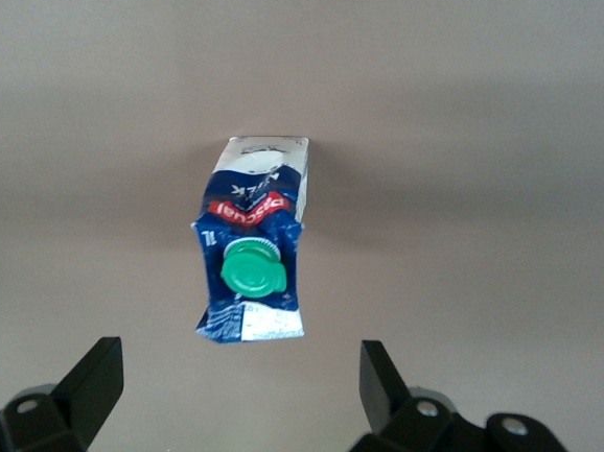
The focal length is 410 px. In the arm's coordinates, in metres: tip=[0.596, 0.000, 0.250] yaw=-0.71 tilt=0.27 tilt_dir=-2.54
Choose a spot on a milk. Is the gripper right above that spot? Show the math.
Milk: pixel (255, 255)
Where the gripper would land: (257, 280)
Offset right in the image ≈ -0.001 m
Offset up in the image ≈ 0.015 m
Image right, in the arm's axes = (cos(yaw), sin(yaw)) = (cos(-0.71), sin(-0.71)) = (0.758, -0.652)
Image up, in the arm's axes = (-sin(yaw), cos(yaw)) = (0.652, 0.758)
Move = offset right × image right + offset up × image up = -0.001 × (0.758, -0.652) + 0.015 × (0.652, 0.758) = (0.009, 0.012) m
Target = tip + move = (0.596, 0.000) + (0.009, 0.012) = (0.605, 0.012) m
Distance to move = √(0.009² + 0.012²) = 0.015 m
Lined up (within 0.02 m)? 0.015 < 0.02, so yes
